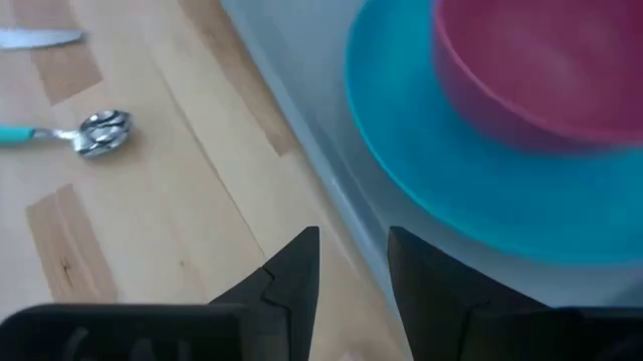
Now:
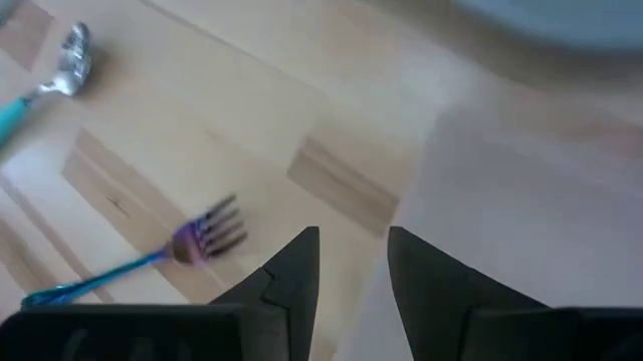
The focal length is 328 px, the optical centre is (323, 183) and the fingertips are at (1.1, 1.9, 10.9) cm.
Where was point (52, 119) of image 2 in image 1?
[48, 159]
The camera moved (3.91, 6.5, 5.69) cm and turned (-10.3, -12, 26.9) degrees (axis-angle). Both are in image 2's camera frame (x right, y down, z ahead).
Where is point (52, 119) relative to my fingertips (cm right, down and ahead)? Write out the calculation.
Match in image 1: (48, 159)
Lens distortion: small
With the camera's turn undone = (48, 159) rotated by (10.3, 12, -26.9) degrees = (151, 205)
Disparity in x = 151 - 52 = 99 px
Pixels from centre = 151 - 323 = -172 px
Depth = (focal length * move right - pixels from centre * move ahead) / disparity = (328 * 3.91 - (-172) * 5.69) / 99 = (1282.48 - (-978.68)) / 99 = 2261.16 / 99 = 22.8 cm
Right of the camera ~ -19.1 cm
Down from the camera ~ -4.5 cm
From the fingertips = (right, down, depth) - fingertips = (-19.1, -4.5, 22.8) - (1.1, 1.9, 10.9) = (-20.2, -6.4, 11.9) cm
Between the fingers? no
